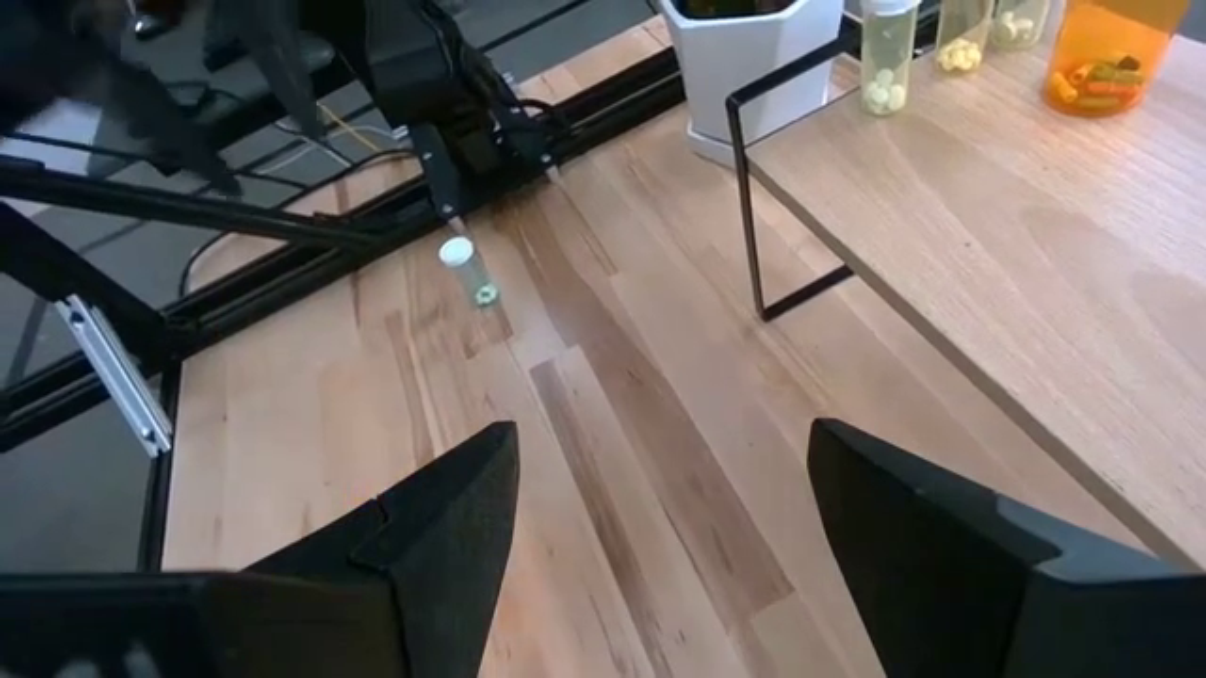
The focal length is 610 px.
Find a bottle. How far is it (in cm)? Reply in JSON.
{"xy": [886, 36], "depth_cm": 27.6}
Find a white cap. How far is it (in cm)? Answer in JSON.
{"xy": [458, 247], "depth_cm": 48.1}
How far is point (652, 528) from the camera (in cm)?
37.0
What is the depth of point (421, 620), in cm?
6.5
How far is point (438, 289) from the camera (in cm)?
55.1
